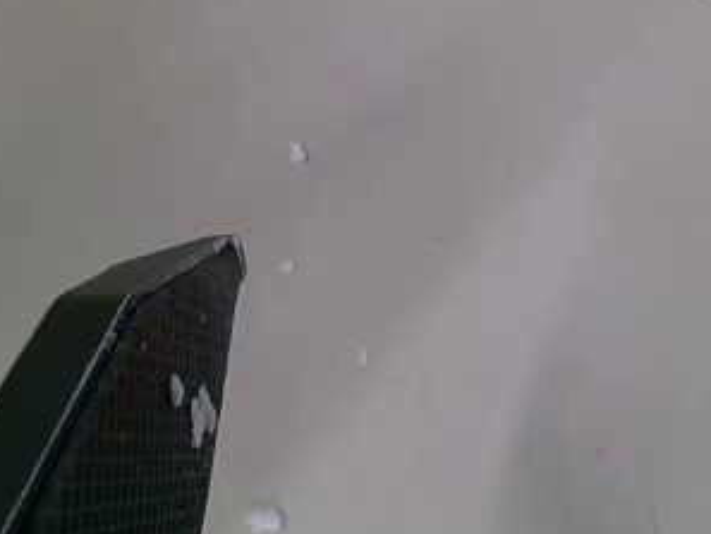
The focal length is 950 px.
camera to pixel column 626, row 413 distance pls The camera is 17.0 cm from pixel column 626, row 413.
In three-dimensional space, how far apart are pixel column 125, row 396 and pixel column 609, row 25? That's roughly 17.6 cm.
Quick one: depth of pixel column 468, row 496? 16.2 cm from the camera.
Find the depth of pixel column 63, row 518. 6.5 cm from the camera.
Let me know the depth of pixel column 609, row 25. The depth is 21.7 cm.
depth from camera for pixel column 396, row 520 Roughly 16.0 cm from the viewpoint.
